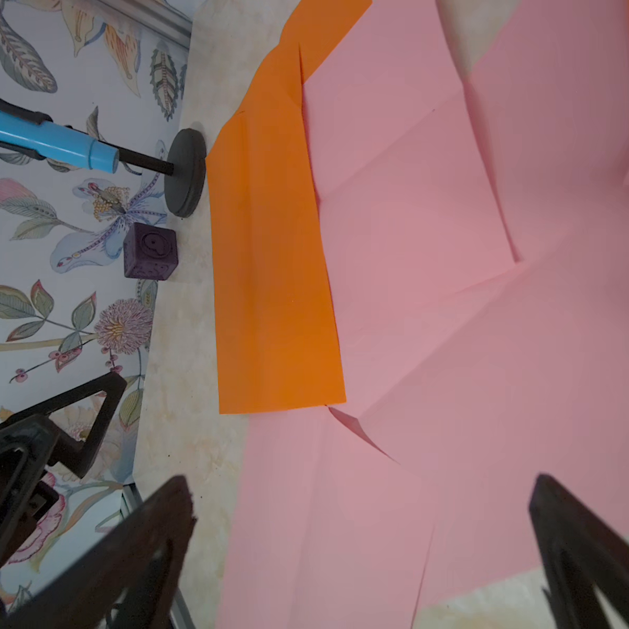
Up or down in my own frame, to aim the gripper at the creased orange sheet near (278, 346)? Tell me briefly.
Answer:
It's down in the gripper's frame.
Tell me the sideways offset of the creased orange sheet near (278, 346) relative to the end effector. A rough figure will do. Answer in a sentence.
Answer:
The left/right displacement of the creased orange sheet near (278, 346) relative to the tool tip is 7 cm left.
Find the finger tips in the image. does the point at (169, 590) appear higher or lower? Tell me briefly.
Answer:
In the image, the point at (169, 590) appears lower than the finger tips.
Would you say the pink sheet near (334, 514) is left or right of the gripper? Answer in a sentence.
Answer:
In this image, the pink sheet near (334, 514) sits on the gripper's left.
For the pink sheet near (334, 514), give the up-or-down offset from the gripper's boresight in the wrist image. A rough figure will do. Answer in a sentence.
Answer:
The up/down move of the end effector in its own frame that lines it up with the pink sheet near (334, 514) is 15 cm down.
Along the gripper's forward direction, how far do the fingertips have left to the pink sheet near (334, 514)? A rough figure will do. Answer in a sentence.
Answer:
The approach depth from the fingertips to the pink sheet near (334, 514) is about 10 cm.
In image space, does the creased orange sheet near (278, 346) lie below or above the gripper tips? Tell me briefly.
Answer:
The creased orange sheet near (278, 346) appears above the gripper tips in the picture.
